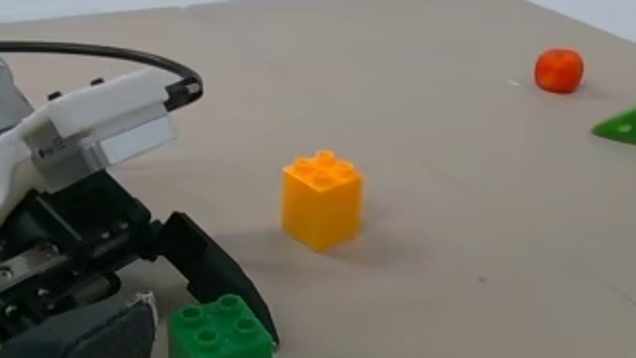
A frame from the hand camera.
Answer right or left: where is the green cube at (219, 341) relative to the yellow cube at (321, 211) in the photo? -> left
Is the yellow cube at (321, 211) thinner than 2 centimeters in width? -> no
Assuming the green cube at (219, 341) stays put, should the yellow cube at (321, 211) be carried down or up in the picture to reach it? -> down
